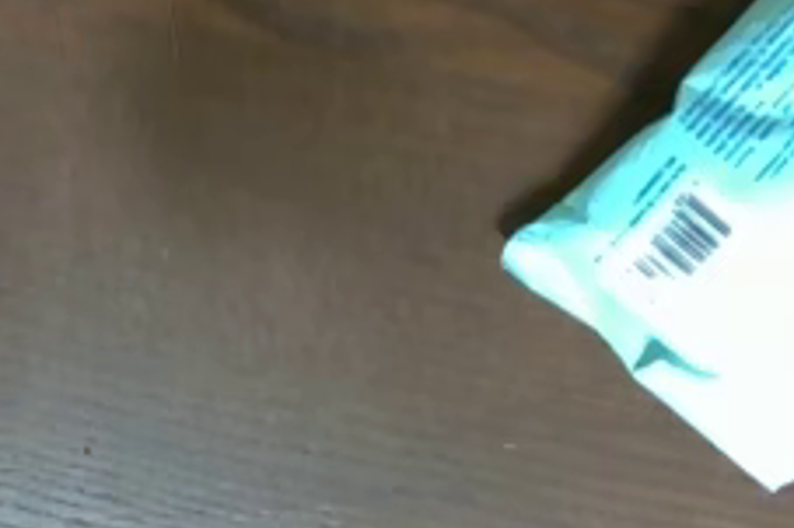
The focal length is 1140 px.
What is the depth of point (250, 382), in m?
0.262
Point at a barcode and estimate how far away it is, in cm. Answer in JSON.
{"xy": [694, 229], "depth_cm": 24.0}
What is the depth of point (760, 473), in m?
0.255
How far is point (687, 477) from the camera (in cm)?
26.7
